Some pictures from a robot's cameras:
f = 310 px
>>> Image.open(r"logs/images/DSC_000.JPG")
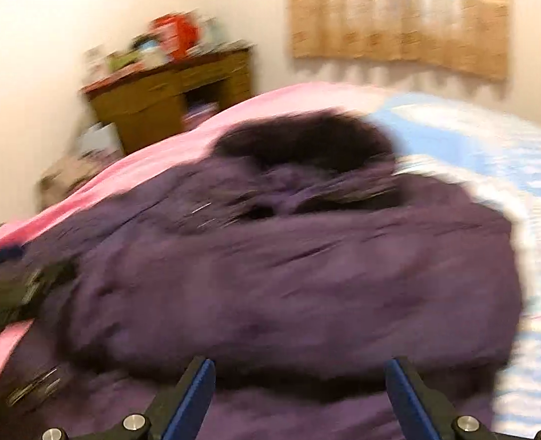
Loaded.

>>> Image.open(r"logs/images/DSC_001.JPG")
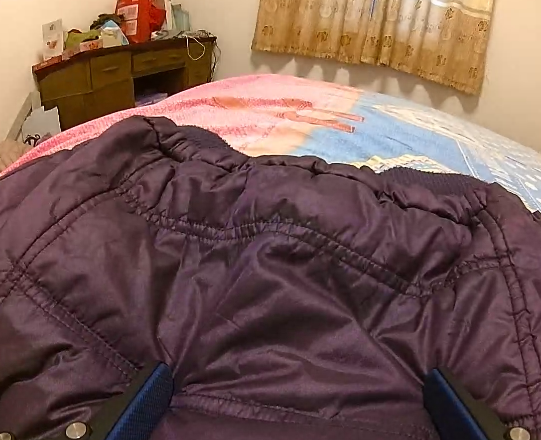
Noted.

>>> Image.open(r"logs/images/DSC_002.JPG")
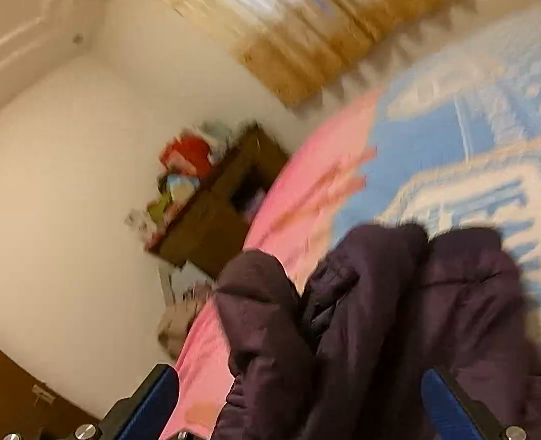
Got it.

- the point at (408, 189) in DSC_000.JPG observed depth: 304 mm
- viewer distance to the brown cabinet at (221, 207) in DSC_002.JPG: 1837 mm
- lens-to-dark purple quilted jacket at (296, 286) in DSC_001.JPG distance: 114 mm
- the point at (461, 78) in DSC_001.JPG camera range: 1401 mm
